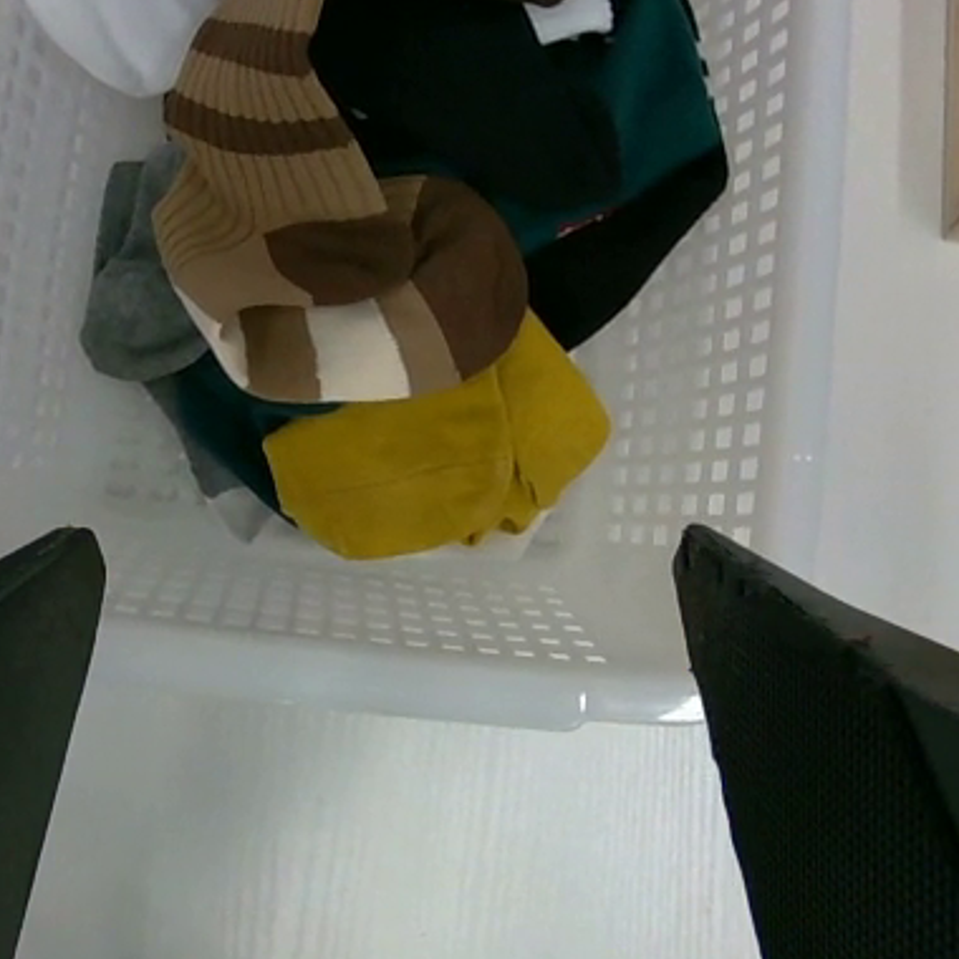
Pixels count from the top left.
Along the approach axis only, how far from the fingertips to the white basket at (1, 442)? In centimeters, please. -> 11.5 cm
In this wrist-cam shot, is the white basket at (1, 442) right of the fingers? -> No
